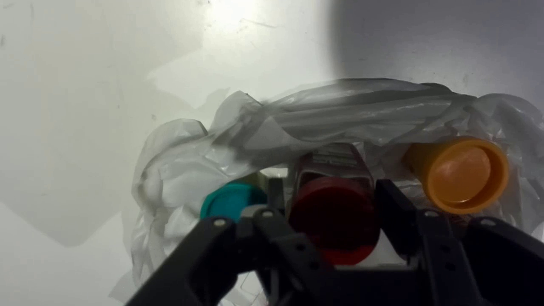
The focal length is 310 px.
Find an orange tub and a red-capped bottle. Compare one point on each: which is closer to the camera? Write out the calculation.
Orange tub: pixel (467, 175), depth ≈ 19.9 cm
Red-capped bottle: pixel (333, 221), depth ≈ 15.9 cm
Depths: 15.9 < 19.9
Closer: red-capped bottle
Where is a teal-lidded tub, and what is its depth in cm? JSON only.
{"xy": [231, 199], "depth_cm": 19.6}
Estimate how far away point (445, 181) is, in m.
0.200
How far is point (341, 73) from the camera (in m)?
0.234
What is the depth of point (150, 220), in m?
0.210
